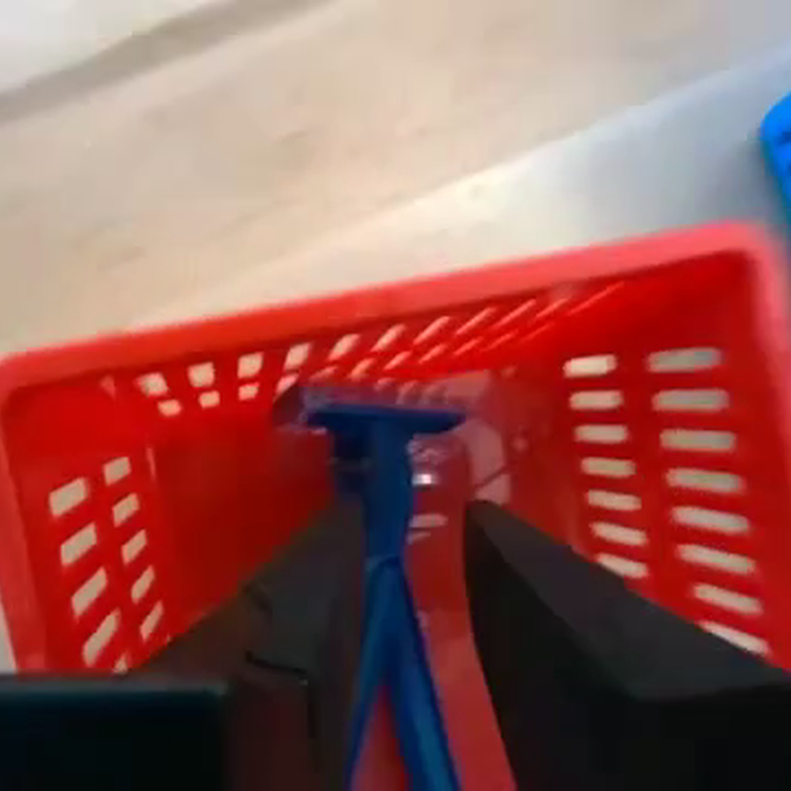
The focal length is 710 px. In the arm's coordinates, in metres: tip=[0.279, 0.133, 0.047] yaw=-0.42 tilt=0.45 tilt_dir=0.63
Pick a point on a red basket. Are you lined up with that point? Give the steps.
Red basket: pixel (58, 440)
Where the gripper would land: (371, 508)
Offset right in the image: about -0.053 m
Offset up in the image: about 0.014 m
Image right, in the arm's axes = (cos(yaw), sin(yaw)) = (cos(-0.42), sin(-0.42)) = (0.913, -0.408)
Image up, in the arm's axes = (-sin(yaw), cos(yaw)) = (0.408, 0.913)
Move = offset right * image right + offset up * image up = -0.053 * (0.913, -0.408) + 0.014 * (0.408, 0.913) = (-0.043, 0.034) m
New position = tip + move = (0.279, 0.133) + (-0.043, 0.034) = (0.236, 0.167) m
Length of the move = sqrt((-0.043)^2 + 0.034^2) = 0.055 m
Lined up (within 0.02 m)? 0.055 >= 0.02, so no
